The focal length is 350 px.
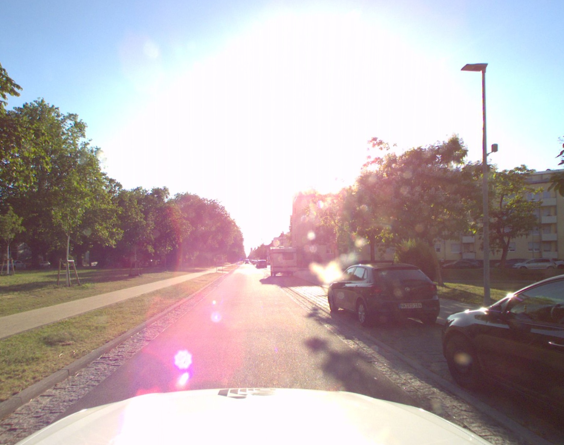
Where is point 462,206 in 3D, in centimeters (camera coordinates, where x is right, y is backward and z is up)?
(644, -1380, 50)

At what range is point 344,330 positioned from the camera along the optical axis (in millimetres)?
7871

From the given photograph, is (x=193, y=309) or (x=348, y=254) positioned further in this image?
(x=348, y=254)

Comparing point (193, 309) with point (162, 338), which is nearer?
point (162, 338)

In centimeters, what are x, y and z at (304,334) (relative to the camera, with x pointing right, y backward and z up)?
(43, -730, -231)

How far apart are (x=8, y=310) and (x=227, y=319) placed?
20.3 ft

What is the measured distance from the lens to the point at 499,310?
3742 millimetres

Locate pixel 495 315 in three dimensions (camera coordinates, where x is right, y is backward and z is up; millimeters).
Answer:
(2132, -3790, -944)

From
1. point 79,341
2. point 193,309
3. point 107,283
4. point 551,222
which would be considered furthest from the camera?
point 551,222

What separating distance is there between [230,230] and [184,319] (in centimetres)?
5660

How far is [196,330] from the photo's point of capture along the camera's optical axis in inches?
291

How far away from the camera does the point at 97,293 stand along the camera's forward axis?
14.4 m

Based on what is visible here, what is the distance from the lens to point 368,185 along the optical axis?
1570 cm

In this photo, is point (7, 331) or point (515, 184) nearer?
point (7, 331)

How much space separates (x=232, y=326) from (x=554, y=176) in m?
7.89

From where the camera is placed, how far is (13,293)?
12.3 meters

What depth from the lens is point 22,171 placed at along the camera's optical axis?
8984 mm

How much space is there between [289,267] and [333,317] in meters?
22.2

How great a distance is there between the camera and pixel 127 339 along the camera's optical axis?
6.67m

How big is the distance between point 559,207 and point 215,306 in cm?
6771

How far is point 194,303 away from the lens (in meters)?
13.0

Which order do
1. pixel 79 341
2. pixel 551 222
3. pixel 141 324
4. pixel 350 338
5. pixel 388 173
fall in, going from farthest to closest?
pixel 551 222, pixel 388 173, pixel 141 324, pixel 350 338, pixel 79 341

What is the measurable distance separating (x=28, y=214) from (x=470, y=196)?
43.6 m
